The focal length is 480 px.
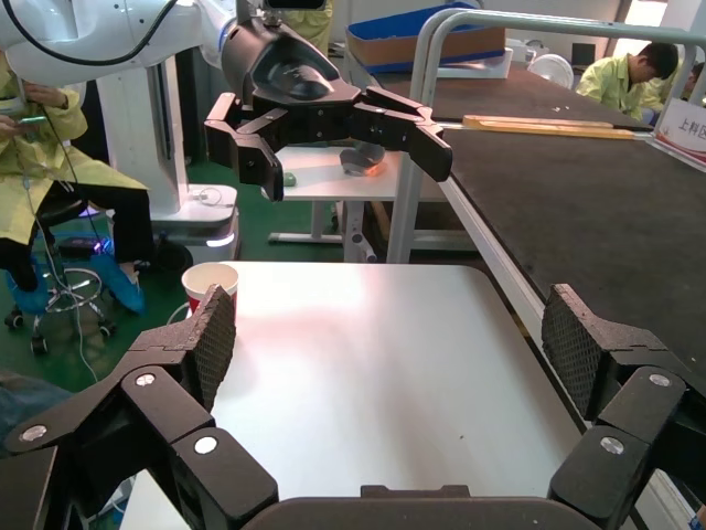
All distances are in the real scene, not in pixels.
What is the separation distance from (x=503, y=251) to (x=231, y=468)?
0.665 metres

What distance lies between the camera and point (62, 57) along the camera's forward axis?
0.463 metres

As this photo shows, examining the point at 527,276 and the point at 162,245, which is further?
the point at 162,245

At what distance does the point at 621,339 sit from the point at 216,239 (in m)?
2.428

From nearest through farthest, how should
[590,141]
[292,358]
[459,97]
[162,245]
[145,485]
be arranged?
[145,485] → [292,358] → [590,141] → [459,97] → [162,245]

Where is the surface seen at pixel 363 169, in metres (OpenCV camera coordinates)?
(0.037, -0.341, 1.726)

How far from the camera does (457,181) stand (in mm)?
906

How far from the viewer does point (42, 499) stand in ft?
0.235

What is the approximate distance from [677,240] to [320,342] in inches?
22.87

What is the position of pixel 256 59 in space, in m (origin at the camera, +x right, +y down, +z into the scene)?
(-0.069, -0.147, 0.344)

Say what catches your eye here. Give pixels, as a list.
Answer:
- paper cup (211, 282)

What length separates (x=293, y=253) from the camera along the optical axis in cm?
269.4

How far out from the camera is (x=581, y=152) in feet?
3.520

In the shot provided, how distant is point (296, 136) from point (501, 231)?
1.573ft

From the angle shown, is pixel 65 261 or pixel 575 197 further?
pixel 65 261

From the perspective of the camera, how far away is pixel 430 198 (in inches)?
55.38

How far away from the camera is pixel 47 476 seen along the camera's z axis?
2.98 inches

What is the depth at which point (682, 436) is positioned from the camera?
0.302 ft
